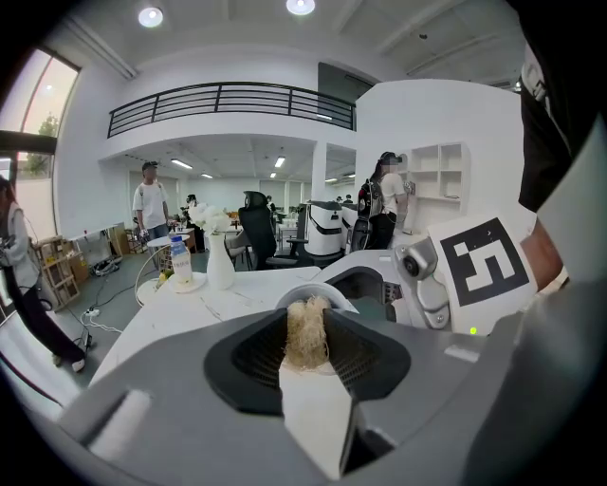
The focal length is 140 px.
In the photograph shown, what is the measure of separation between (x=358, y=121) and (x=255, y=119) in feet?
7.459

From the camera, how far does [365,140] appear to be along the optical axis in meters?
2.490

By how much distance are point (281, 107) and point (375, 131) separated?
1.967 metres

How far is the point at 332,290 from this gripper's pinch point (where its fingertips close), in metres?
0.027

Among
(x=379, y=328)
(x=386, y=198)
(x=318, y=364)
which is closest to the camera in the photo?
(x=379, y=328)

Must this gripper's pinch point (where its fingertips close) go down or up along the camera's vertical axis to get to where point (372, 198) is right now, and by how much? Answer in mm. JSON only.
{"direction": "up", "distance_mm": 488}

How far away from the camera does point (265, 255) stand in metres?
1.260

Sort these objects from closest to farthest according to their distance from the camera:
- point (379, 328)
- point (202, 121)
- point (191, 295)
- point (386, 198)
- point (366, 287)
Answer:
point (379, 328), point (366, 287), point (191, 295), point (386, 198), point (202, 121)

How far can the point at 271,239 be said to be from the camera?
1.438m

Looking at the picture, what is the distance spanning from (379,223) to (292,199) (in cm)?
382.6

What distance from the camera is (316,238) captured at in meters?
2.173

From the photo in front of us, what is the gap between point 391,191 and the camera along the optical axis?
1.327m

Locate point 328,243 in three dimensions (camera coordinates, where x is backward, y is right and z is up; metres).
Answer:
(-2.191, 0.421, -0.050)

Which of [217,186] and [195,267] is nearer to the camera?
[195,267]

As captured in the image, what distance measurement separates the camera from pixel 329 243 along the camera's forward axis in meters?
2.197

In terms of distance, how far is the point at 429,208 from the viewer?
148.8cm

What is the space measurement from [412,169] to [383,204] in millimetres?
832

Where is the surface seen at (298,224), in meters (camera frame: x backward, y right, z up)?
(-2.496, -0.057, 0.278)

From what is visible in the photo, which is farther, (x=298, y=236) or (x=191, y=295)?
(x=298, y=236)

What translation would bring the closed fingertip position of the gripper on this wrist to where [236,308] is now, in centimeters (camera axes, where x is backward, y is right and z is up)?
(-27.8, -20.5, -15.6)

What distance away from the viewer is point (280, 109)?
234.9cm

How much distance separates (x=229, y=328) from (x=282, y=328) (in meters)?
0.042

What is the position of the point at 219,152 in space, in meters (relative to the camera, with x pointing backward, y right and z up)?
(-3.377, -2.337, 2.513)

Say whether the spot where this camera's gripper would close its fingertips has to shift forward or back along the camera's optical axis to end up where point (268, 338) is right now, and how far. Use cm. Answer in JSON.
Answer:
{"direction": "back", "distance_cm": 2.9}

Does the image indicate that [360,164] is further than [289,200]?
No

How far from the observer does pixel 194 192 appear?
15.102ft

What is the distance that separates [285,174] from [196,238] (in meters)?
3.456
